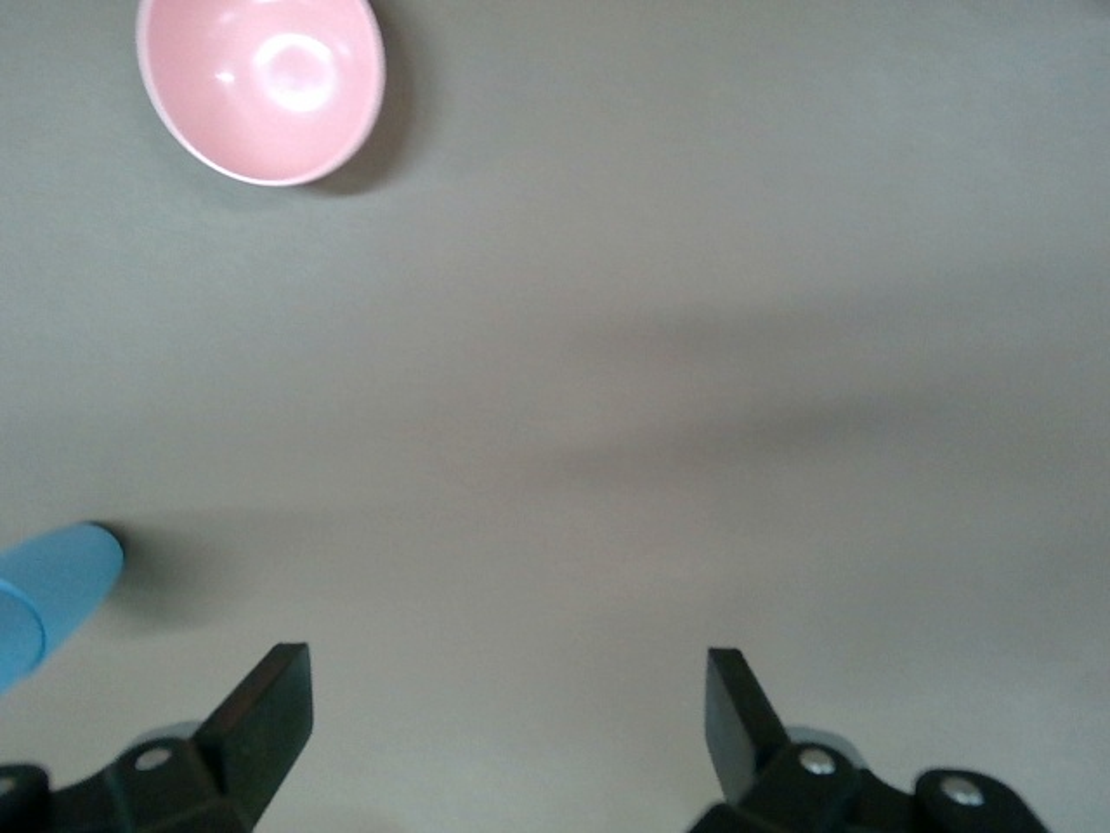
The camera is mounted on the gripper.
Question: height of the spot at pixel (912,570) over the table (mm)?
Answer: 0

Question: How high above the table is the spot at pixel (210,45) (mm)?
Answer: 16

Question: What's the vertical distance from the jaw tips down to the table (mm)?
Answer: 340

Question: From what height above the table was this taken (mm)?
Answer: 481

